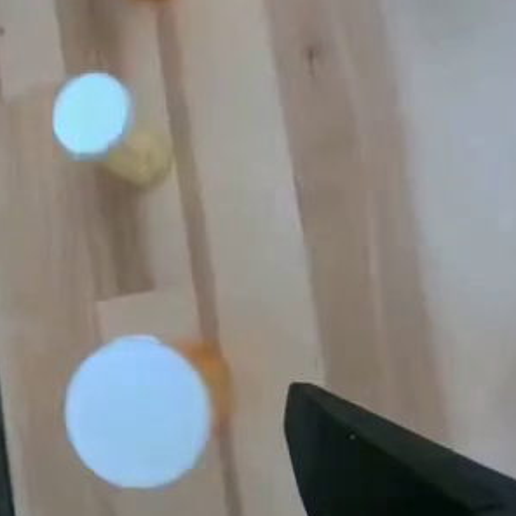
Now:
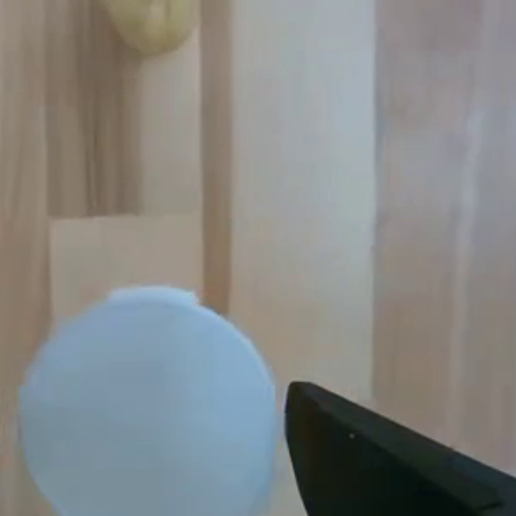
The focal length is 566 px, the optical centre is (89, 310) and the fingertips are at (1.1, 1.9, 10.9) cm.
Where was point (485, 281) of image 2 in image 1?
[394, 292]
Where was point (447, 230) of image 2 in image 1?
[362, 261]
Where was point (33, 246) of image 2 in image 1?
[88, 321]
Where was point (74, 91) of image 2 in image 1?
[101, 217]
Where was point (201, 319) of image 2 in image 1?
[156, 349]
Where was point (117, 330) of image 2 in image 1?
[113, 361]
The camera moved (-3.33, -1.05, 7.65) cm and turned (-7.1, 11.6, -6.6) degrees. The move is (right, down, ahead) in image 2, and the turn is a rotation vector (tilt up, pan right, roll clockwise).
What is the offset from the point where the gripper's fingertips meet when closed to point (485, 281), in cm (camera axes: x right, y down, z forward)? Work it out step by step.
Match in image 1: (394, 292)
Lens distortion: small
Corrected for the turn = (394, 292) rotated by (7.1, -11.6, 6.6) degrees = (265, 252)
Shift in x = 265 - 485 = -220 px
Pixels from centre = 265 - 89 = 176 px
Depth = (focal length · move right - pixels from centre · move ahead) / shift = (566 · (-3.33) - 176 · 7.65) / (-220) = (-1884.78 - 1346.4) / (-220) = -3231.18 / (-220) = 14.7 cm
Right of the camera = (x - centre x) · depth / focal length = (485 - 89) · 14.7 / 566 = 10.3 cm
Down from the camera = (y - centre y) · depth / focal length = (281 - 310) · 14.7 / 566 = -0.8 cm
From the fingertips = (right, down, depth) - fingertips = (10.3, -0.8, 14.7) - (1.1, 1.9, 10.9) = (9.2, -2.7, 3.8) cm
Between the fingers? no
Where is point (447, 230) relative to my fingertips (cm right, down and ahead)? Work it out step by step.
Match in image 1: (362, 261)
Lens distortion: small
Corrected for the turn = (362, 261) rotated by (7.1, -11.6, 6.6) degrees = (242, 219)
Shift in x = 242 - 447 = -205 px
Pixels from centre = 242 - 89 = 153 px
Depth = (focal length · move right - pixels from centre · move ahead) / shift = (566 · (-3.33) - 153 · 7.65) / (-205) = (-1884.78 - 1170.45) / (-205) = -3055.23 / (-205) = 14.9 cm
Right of the camera = (x - centre x) · depth / focal length = (447 - 89) · 14.9 / 566 = 9.4 cm
Down from the camera = (y - centre y) · depth / focal length = (230 - 310) · 14.9 / 566 = -2.1 cm
From the fingertips = (right, down, depth) - fingertips = (9.4, -2.1, 14.9) - (1.1, 1.9, 10.9) = (8.3, -4.0, 4.0) cm
Between the fingers? no
